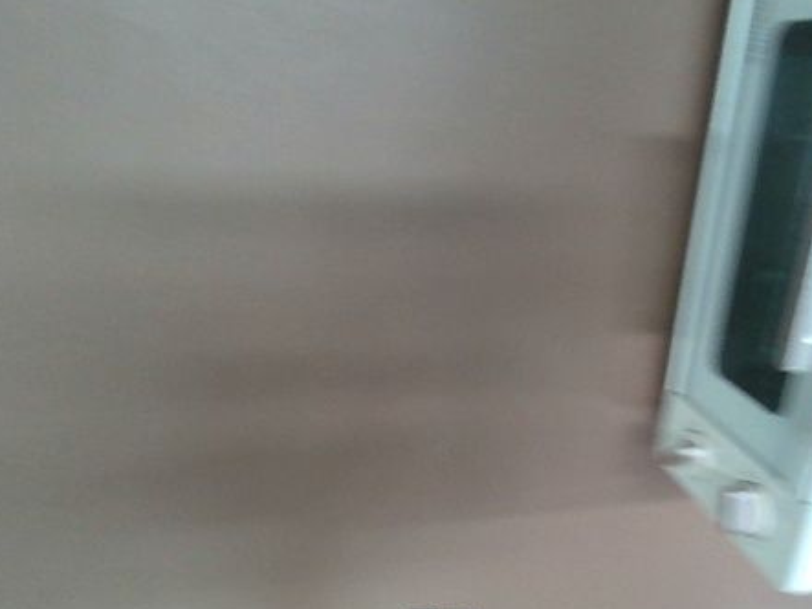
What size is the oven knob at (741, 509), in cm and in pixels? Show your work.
Physical size: about 3.8 cm
Endpoints: (719, 509), (774, 509)
Size in the image = 774 - 719 = 55 px
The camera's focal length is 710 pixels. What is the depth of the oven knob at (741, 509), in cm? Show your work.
Depth = focal length * physical size / size in the image = 710 * 3.8 / 55 = 49.1 cm
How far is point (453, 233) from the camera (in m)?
0.485
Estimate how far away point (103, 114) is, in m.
0.401
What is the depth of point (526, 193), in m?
0.487
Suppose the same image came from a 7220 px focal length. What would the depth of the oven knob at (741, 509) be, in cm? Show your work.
Depth = focal length * physical size / size in the image = 7220 * 3.8 / 55 = 498.8 cm
